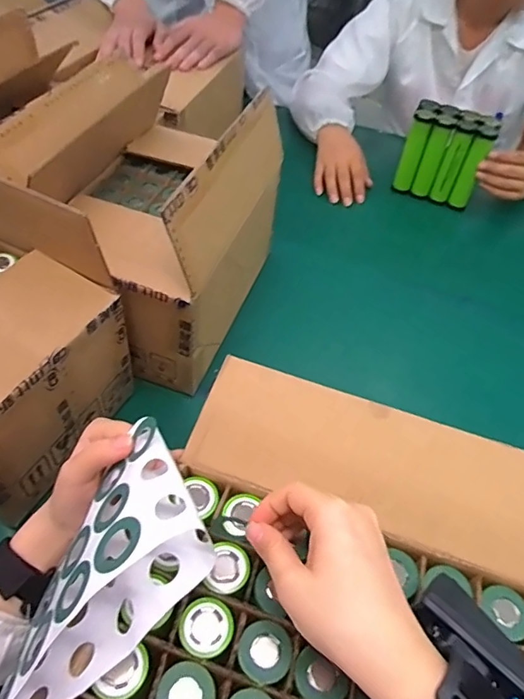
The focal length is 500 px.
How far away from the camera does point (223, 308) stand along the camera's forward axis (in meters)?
0.61

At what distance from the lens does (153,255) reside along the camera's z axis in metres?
0.56

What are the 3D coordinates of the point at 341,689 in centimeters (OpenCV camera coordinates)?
(4.7, 19.8, 29.2)

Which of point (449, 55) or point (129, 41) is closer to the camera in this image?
point (129, 41)

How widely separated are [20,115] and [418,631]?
57.6cm

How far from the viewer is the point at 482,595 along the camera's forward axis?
0.33m

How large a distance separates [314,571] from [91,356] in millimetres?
298

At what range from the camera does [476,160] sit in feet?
2.69

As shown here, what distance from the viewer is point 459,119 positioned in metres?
0.81

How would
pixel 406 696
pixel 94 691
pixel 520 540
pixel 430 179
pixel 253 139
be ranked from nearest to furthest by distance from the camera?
pixel 406 696
pixel 94 691
pixel 520 540
pixel 253 139
pixel 430 179

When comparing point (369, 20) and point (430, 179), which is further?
point (369, 20)

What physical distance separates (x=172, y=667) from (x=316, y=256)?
609mm

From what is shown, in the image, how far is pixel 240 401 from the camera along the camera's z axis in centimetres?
38.5

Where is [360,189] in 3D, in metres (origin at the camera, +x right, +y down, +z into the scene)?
(0.174, -0.282, 0.881)

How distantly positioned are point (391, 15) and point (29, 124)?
2.739ft

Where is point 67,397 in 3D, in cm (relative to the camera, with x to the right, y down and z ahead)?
(-17.9, 4.4, 45.8)

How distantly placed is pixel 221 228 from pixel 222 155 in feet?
0.23

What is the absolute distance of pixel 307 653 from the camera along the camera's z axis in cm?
30.2

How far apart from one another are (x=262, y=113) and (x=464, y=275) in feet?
1.45

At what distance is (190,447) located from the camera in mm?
370

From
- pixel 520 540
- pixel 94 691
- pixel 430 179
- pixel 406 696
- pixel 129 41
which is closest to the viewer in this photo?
pixel 406 696

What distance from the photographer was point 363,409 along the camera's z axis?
389mm
